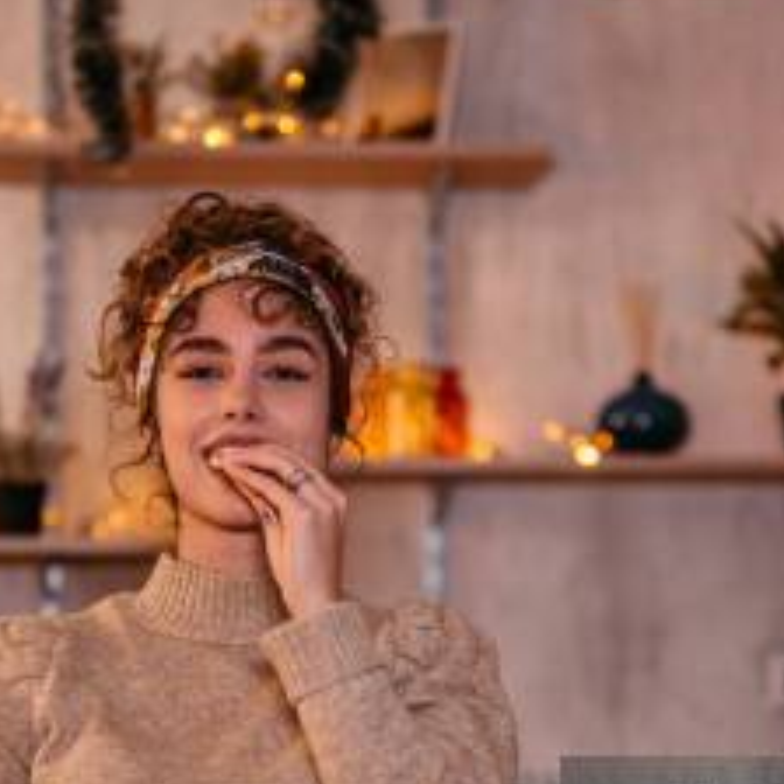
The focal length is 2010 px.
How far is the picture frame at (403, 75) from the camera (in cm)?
410.2
